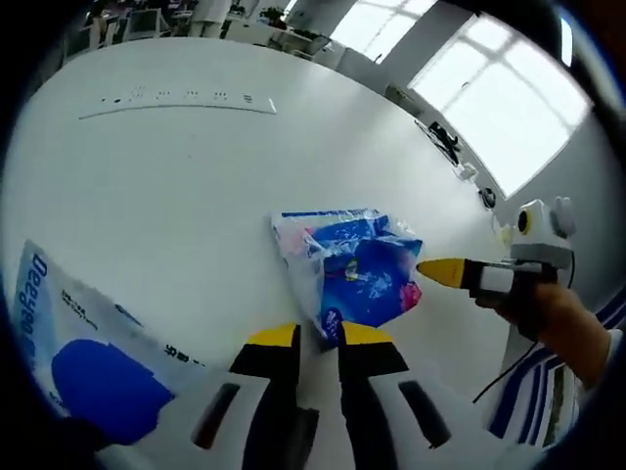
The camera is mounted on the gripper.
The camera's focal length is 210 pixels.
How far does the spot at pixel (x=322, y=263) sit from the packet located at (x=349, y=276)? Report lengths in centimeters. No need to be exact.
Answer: I'd say 3 cm.
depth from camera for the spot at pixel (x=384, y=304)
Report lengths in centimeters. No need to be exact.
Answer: 16 cm, roughly.
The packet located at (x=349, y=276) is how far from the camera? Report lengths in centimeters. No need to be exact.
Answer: Maybe 15 cm.
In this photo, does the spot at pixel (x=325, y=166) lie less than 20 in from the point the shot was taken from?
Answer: Yes
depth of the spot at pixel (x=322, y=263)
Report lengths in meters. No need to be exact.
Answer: About 0.13 m from the camera.
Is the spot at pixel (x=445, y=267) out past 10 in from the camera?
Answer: No
